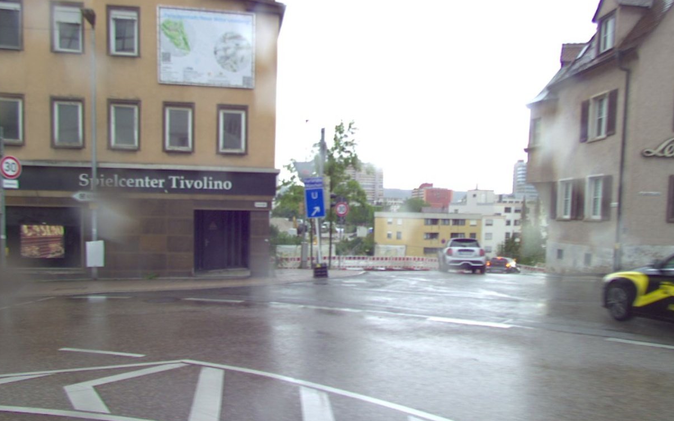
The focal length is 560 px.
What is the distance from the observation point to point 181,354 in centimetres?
1849

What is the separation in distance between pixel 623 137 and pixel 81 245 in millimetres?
19627

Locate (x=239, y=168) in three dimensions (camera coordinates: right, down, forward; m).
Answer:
(-3.35, -1.35, 19.22)

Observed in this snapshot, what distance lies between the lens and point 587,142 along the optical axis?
23.8 meters

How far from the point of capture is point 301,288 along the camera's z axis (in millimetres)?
14756

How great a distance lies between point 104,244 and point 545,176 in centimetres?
1974

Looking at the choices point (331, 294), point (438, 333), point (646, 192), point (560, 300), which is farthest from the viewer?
point (646, 192)

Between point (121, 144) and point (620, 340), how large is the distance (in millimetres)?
18277

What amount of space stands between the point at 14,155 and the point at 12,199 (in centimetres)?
137

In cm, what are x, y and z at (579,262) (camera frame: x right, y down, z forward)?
(1025, 214, 2381)

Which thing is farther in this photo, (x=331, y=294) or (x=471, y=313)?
(x=331, y=294)

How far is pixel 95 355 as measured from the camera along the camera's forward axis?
1785 centimetres

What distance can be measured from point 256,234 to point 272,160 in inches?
99.4

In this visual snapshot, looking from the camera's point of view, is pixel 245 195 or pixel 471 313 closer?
pixel 471 313

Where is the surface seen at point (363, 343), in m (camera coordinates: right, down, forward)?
(0.38, 1.87, 8.01)

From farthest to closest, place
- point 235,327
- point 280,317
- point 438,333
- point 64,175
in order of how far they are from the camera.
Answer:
point 64,175
point 280,317
point 235,327
point 438,333

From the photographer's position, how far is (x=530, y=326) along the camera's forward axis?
29.8 ft

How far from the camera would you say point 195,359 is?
1858 centimetres

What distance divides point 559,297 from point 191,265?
1183 centimetres

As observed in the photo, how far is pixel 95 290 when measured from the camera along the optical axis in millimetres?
15529

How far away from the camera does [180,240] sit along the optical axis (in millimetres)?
19023

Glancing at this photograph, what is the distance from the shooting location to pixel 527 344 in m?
7.58

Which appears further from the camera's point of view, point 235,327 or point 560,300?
point 560,300
